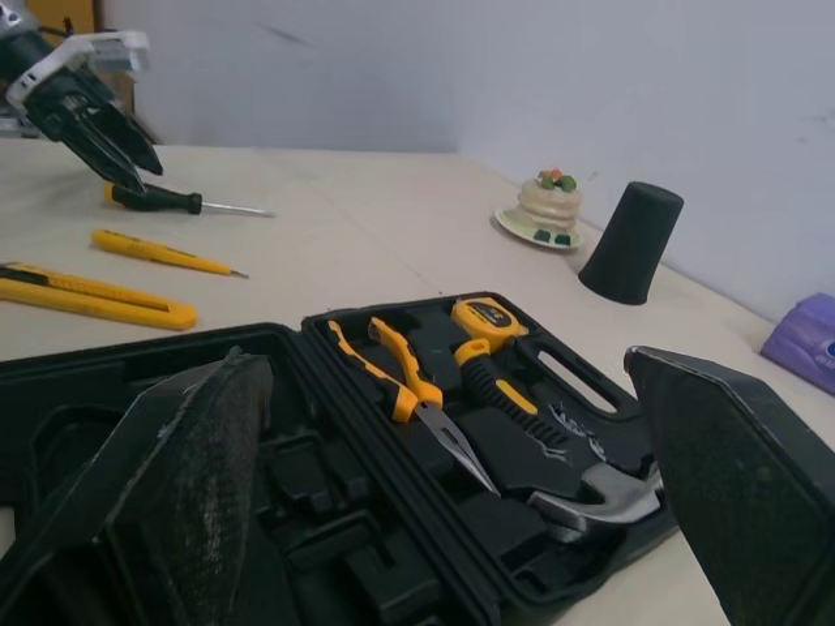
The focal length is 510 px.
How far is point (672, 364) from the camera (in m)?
0.085
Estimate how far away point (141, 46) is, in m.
0.456
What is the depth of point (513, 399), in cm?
31.7
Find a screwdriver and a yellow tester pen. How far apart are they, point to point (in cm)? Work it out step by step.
Screwdriver: pixel (158, 198), depth: about 47.7 cm
Yellow tester pen: pixel (108, 240), depth: about 40.6 cm
Difference across the image: about 4.9 cm
Depth difference = 47.7 - 40.6 = 7.1 cm
Distance = sqrt(difference across the image^2 + depth difference^2) = sqrt(4.9^2 + 7.1^2) = 8.6 cm
